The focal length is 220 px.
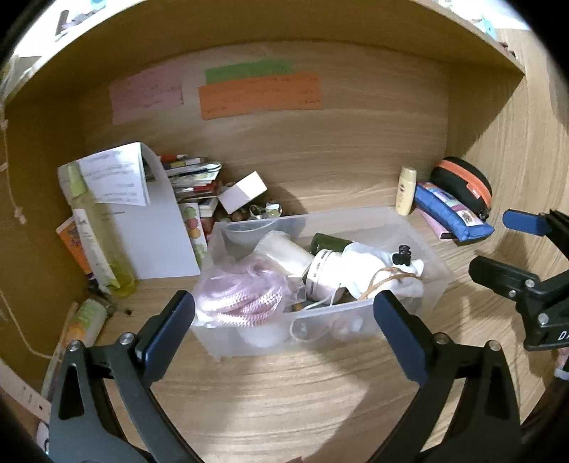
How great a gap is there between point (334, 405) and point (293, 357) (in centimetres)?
6.9

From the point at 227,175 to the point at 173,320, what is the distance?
0.332m

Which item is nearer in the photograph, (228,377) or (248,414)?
(248,414)

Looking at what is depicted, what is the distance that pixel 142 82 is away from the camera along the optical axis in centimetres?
25.4

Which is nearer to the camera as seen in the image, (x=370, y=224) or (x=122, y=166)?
(x=122, y=166)

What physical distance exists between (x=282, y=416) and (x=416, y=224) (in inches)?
16.15

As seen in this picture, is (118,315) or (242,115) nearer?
(118,315)

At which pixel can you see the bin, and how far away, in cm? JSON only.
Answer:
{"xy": [435, 274], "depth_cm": 20.1}

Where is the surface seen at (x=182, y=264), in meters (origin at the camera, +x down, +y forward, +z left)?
(0.050, 0.304, 0.154)

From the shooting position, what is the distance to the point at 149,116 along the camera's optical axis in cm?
29.2

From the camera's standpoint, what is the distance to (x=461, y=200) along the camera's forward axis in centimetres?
31.6

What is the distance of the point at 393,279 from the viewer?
175mm

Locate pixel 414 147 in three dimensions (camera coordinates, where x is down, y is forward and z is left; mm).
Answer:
(-182, 390, -284)

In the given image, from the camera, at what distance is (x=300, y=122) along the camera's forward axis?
0.346m

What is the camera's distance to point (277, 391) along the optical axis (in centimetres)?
16.7

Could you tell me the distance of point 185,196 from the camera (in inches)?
10.58

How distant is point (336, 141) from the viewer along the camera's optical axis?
1.221 feet

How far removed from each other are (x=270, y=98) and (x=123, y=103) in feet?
0.897
